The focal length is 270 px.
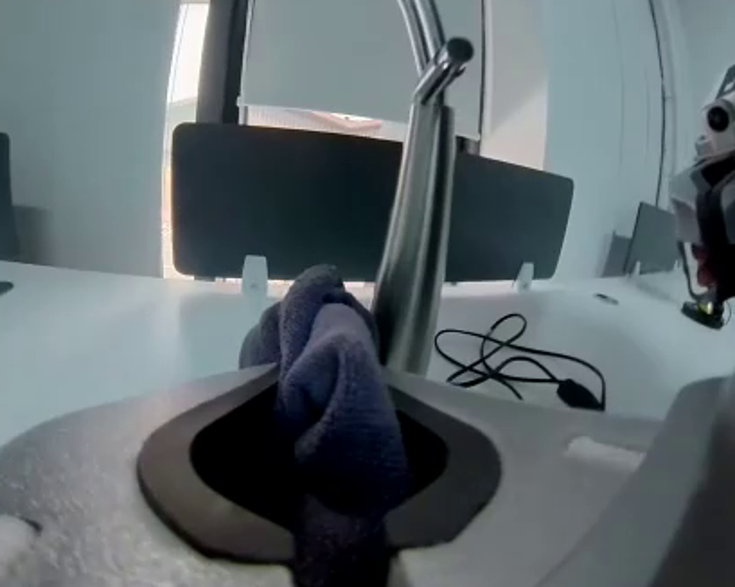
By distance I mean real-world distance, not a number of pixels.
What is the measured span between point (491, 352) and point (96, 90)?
2.893 ft

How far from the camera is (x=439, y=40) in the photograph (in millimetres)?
80

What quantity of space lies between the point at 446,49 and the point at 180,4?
0.716 metres

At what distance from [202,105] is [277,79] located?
0.201 metres

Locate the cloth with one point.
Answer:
(333,386)

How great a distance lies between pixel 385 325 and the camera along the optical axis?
0.134 m

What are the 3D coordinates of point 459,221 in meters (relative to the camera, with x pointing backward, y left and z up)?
(-0.469, -0.166, 0.123)

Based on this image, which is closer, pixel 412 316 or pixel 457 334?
pixel 412 316

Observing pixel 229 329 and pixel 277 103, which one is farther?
pixel 277 103

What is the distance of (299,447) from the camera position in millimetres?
90

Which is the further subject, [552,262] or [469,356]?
[552,262]

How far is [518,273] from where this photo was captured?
57.2 centimetres

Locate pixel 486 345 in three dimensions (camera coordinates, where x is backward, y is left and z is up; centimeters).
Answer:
(-36.6, -15.9, -7.3)

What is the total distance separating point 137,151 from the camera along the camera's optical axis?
0.387m

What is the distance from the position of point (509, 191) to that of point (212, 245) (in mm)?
536

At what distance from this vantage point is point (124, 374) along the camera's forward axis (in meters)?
0.203

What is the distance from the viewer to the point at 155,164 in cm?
41.1

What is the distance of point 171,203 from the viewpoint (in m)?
0.317

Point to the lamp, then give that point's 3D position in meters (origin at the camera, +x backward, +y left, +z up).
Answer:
[417, 225], at (-0.117, -0.023, 0.029)
